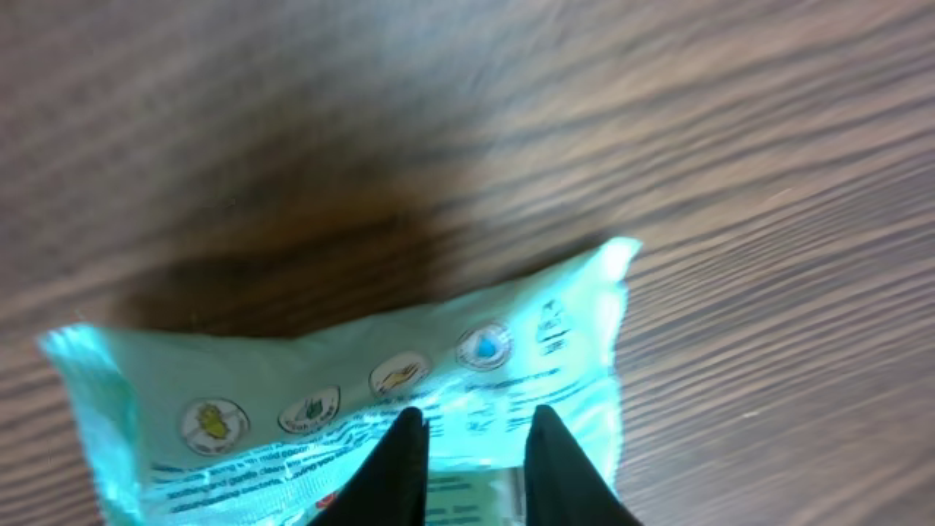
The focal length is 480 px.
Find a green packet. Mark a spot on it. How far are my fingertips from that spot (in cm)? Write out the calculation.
Where the fingertips would meet: pixel (464, 432), depth ≈ 9.5 cm
Green packet: pixel (231, 424), depth ≈ 11.5 cm
Ahead = object depth - fingertip depth = 11.5 - 9.5 = 2.0 cm
Right of the fingertips ≈ -5.7 cm
Down from the fingertips ≈ 0.5 cm
Distance = sqrt(ahead^2 + right^2 + down^2) = sqrt(2.0^2 + (-5.7)^2 + 0.5^2) = 6.1 cm
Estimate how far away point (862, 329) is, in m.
0.153
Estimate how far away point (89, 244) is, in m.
0.113
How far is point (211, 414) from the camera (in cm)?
11.4
